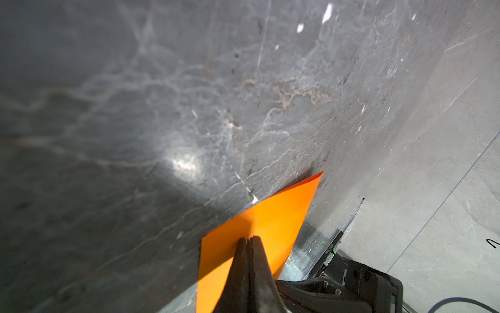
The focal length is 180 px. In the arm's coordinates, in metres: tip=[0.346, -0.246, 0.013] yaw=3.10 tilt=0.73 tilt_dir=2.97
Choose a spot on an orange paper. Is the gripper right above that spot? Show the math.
Orange paper: pixel (273, 220)
Going straight down, the gripper lands at: (242, 243)
Error right in the image ≈ 0.022 m
Error up in the image ≈ 0.002 m
Image right, in the arm's axes = (cos(yaw), sin(yaw)) = (cos(3.10), sin(3.10)) = (-0.999, 0.042)
Image up, in the arm's axes = (-sin(yaw), cos(yaw)) = (-0.042, -0.999)
Move = error right × image right + error up × image up = 0.022 × (-0.999, 0.042) + 0.002 × (-0.042, -0.999) = (-0.022, -0.001) m
Target = tip + move = (0.346, -0.246) + (-0.022, -0.001) = (0.324, -0.247) m
Length of the move = √((-0.022)² + (-0.001)²) = 0.022 m
Lined up (within 0.02 m)? 0.022 ≥ 0.02, so no
